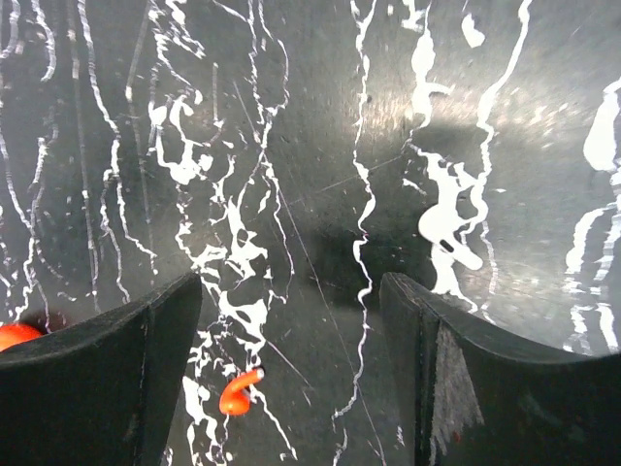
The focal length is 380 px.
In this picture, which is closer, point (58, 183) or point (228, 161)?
point (228, 161)

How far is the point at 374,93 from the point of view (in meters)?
0.16

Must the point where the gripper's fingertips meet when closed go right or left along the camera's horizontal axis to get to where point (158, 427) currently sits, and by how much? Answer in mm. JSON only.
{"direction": "left", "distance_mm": 34}

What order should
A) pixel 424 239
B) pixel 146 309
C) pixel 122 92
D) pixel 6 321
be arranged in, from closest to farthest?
1. pixel 146 309
2. pixel 424 239
3. pixel 122 92
4. pixel 6 321

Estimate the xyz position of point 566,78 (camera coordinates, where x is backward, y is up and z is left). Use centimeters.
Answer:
(-14.3, 6.0, -9.7)

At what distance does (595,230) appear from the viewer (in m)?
0.15

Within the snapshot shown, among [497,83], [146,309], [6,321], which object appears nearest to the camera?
[146,309]

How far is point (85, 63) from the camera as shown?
194mm

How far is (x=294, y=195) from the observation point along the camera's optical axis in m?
0.18

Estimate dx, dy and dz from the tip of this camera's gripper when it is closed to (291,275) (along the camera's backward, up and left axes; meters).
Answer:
(-0.042, -0.002, 0.002)

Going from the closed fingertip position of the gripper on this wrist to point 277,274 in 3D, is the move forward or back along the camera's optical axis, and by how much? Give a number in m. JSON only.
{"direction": "forward", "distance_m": 0.044}

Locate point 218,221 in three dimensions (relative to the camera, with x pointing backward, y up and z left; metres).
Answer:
(-0.195, 0.008, 0.047)

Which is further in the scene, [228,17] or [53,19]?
[53,19]

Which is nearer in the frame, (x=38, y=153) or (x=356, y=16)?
(x=356, y=16)

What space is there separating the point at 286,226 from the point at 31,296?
18.1cm

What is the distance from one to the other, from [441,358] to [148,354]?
7.3 cm

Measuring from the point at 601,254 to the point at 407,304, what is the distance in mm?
98

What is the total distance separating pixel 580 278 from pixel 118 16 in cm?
24.2

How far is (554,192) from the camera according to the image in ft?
0.50

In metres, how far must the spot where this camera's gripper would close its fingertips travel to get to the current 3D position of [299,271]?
0.04

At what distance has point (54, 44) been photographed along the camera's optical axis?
196 mm

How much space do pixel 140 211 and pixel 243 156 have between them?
6.8 centimetres

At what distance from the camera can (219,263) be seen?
200mm

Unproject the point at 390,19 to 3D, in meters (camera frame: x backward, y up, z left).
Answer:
(-0.154, 0.088, -0.032)

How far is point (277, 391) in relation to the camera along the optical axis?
209 millimetres

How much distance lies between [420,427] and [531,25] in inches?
5.79

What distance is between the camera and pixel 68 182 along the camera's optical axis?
0.701 ft
